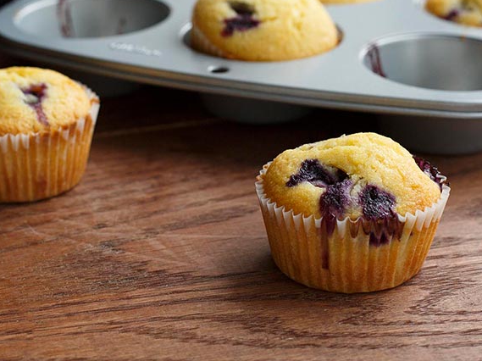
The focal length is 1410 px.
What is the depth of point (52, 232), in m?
0.546
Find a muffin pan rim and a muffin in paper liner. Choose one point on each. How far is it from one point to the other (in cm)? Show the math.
Muffin pan rim: at (351, 43), depth ≈ 63.5 cm
Muffin in paper liner: at (349, 247), depth ≈ 49.0 cm
Difference in the image plane ≈ 7.9 cm
Depth difference = 63.5 − 49.0 = 14.5 cm
Straight-line distance = √(difference in the image plane² + depth difference²) = √(7.9² + 14.5²) = 16.5 cm
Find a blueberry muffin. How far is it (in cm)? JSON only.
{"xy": [350, 212], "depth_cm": 49.0}
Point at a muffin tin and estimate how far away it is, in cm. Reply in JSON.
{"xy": [376, 33], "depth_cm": 64.8}
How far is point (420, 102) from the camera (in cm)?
57.2
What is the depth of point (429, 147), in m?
0.602
